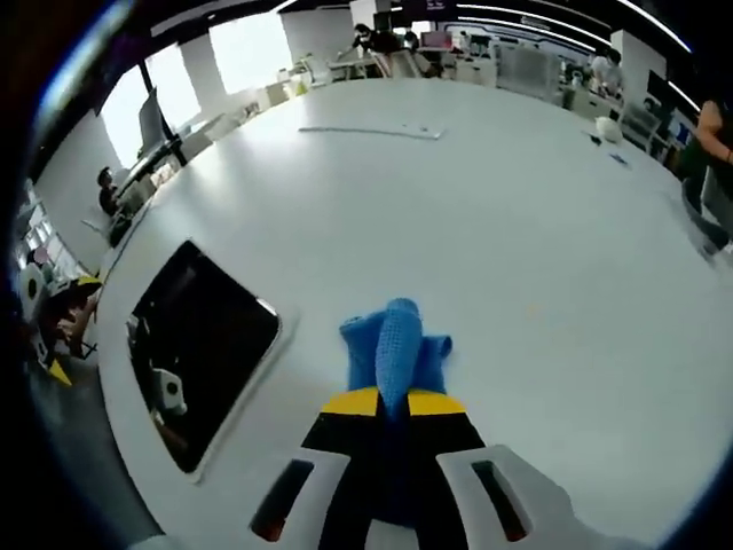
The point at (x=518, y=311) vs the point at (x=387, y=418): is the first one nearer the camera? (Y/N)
N
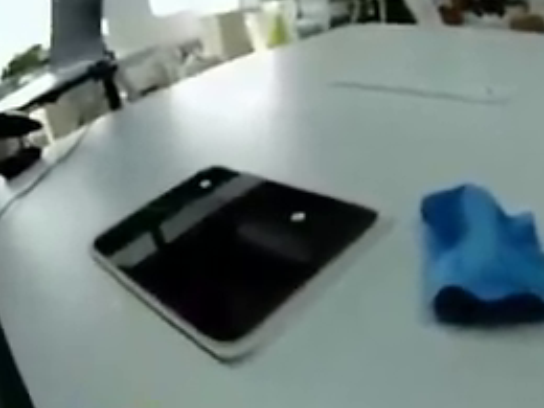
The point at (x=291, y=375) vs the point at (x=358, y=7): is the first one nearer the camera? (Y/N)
Y
